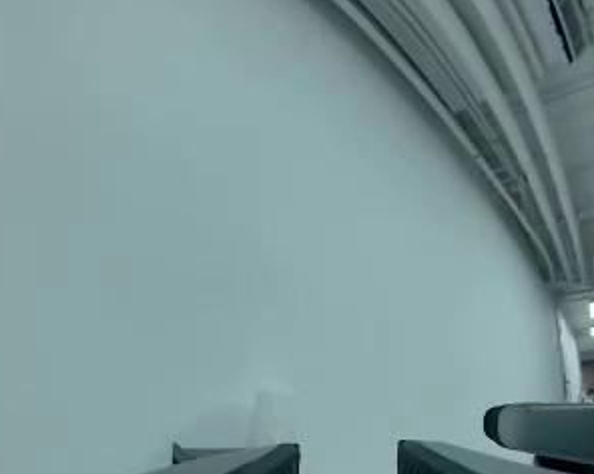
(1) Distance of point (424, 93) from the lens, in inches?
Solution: 51.3 inches
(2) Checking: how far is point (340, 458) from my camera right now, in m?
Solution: 0.532 metres
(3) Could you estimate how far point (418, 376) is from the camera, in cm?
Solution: 79.1 centimetres
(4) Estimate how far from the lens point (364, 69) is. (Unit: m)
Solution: 1.170 metres
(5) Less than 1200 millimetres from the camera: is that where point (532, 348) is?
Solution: no
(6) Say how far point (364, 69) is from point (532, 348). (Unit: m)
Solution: 2.350 metres
